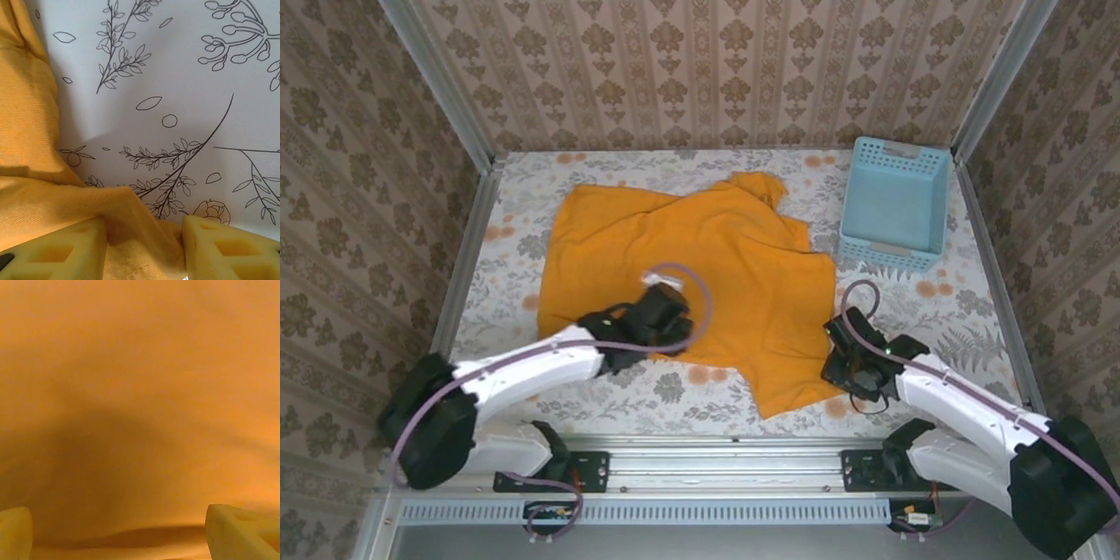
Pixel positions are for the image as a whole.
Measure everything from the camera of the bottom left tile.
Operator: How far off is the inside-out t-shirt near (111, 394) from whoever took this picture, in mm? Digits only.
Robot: 178
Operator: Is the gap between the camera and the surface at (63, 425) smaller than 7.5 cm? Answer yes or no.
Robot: no
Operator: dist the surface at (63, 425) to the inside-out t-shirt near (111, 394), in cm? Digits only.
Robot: 3.8
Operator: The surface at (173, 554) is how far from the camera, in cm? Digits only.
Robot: 16.1
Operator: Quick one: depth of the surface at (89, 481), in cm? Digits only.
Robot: 16.6
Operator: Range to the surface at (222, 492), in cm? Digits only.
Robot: 17.1
